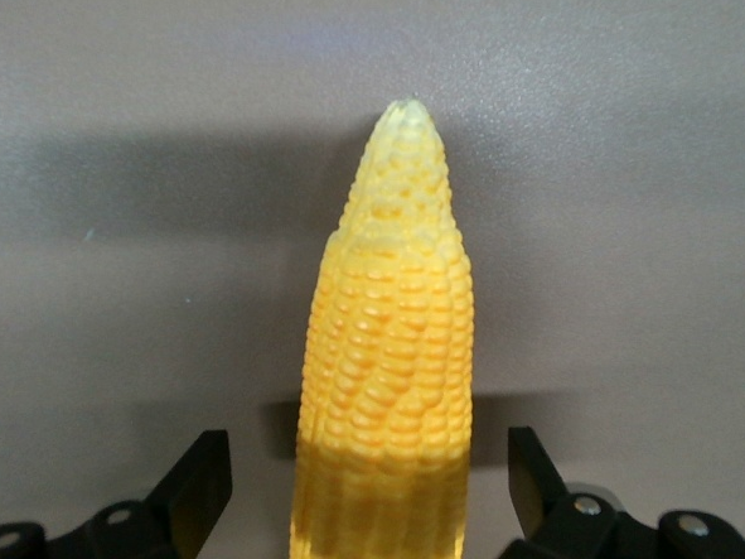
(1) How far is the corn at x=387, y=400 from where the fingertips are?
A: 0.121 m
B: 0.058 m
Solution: B: 0.058 m
